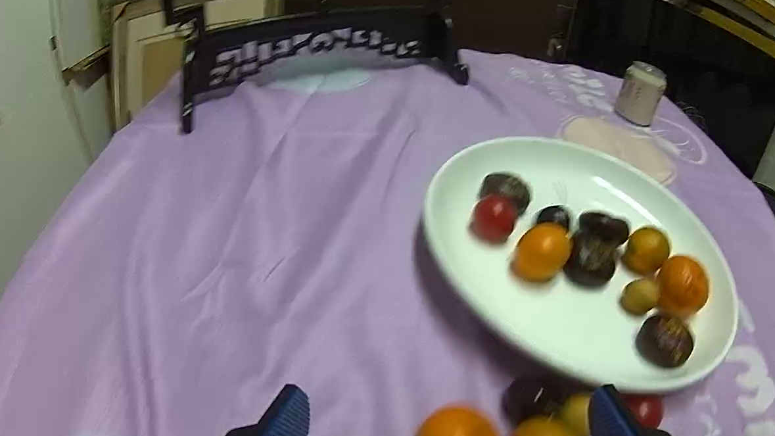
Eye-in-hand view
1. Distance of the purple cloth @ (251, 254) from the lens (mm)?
258 millimetres
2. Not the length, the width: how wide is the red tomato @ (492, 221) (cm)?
3.1 centimetres
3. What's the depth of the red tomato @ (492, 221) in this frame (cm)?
27.9 centimetres
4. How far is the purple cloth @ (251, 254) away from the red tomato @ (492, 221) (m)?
0.171 metres
